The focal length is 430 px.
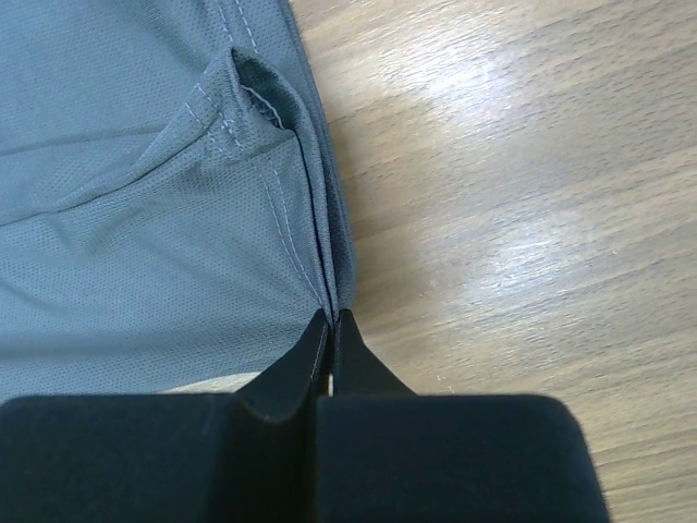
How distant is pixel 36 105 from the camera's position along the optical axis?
152 millimetres

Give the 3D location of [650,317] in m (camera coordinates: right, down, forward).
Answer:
(0.111, 0.020, 0.157)

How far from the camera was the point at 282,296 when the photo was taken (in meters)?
0.16

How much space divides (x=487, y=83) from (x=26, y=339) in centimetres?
20.9

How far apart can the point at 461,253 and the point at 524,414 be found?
12.8cm

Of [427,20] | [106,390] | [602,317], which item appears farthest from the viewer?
[106,390]

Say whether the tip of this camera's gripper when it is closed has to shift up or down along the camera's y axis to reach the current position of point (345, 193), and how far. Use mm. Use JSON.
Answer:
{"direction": "up", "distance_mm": 45}

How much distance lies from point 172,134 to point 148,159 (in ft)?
0.04

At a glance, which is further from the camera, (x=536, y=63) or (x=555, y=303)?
(x=555, y=303)

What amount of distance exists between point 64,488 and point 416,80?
0.14 metres

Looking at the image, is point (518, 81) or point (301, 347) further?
point (518, 81)

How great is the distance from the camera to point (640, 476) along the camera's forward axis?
0.18 m

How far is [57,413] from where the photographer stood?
33mm

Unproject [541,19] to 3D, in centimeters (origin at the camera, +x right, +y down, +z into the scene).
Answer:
(6.0, -7.7, 13.3)

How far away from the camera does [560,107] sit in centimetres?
14.0

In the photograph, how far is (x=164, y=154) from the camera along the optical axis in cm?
14.8

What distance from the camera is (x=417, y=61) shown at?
0.458ft

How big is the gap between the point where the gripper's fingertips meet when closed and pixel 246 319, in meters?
0.04

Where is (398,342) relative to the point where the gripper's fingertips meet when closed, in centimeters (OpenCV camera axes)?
(2.4, 1.1, 1.9)

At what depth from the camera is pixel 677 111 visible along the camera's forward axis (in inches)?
5.40

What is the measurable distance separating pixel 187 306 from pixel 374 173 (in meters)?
0.09

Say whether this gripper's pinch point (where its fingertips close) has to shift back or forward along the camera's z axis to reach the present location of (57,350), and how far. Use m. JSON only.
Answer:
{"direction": "forward", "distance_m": 0.032}

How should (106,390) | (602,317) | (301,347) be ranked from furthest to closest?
(106,390), (602,317), (301,347)

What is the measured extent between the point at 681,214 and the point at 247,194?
0.496ft

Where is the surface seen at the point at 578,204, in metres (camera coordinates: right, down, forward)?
(0.079, -0.021, 0.148)

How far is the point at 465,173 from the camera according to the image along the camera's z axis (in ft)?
0.49

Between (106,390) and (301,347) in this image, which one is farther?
(106,390)
